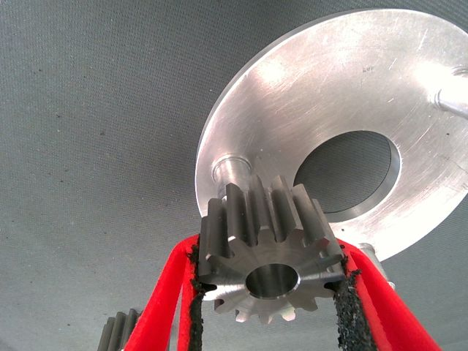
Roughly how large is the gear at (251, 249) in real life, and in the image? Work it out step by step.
Real size ≈ 3.9 cm
Opposite edges: (199, 248), (341, 252)
Size in pixels = √((341 - 199)² + (252 - 248)²) = 142 px
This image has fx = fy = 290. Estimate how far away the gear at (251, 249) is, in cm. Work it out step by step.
Distance = focal length × real size / size in pixels = 290 × 3.9 / 142 = 8.0 cm
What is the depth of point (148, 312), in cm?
6.3
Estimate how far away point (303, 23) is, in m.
0.10
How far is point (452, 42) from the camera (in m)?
0.10
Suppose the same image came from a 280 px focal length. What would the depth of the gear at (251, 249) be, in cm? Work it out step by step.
Distance = focal length × real size / size in pixels = 280 × 3.9 / 142 = 7.7 cm
